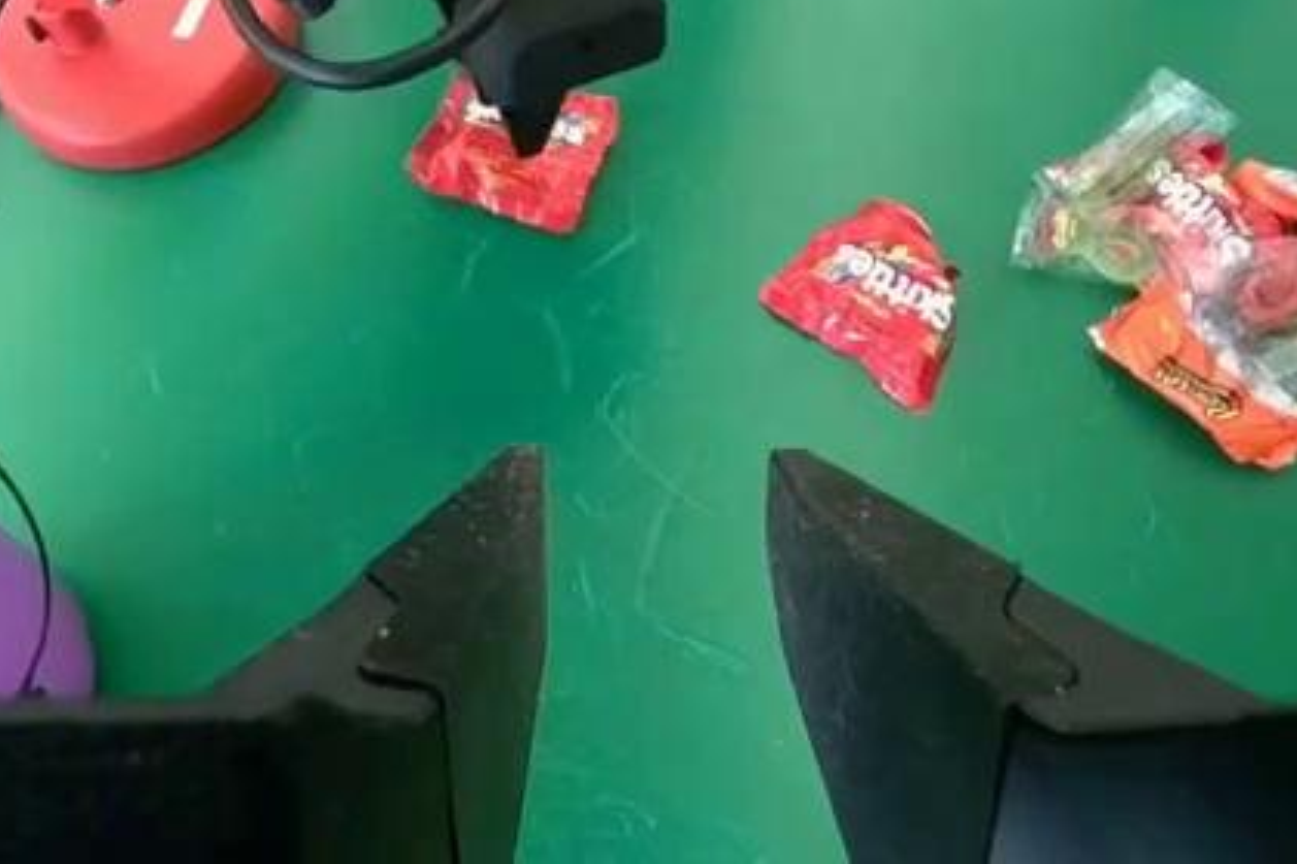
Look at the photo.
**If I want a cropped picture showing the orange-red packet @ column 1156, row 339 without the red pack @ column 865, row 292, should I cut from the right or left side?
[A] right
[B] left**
[B]

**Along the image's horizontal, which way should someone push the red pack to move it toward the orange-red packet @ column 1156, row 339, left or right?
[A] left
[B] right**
[B]

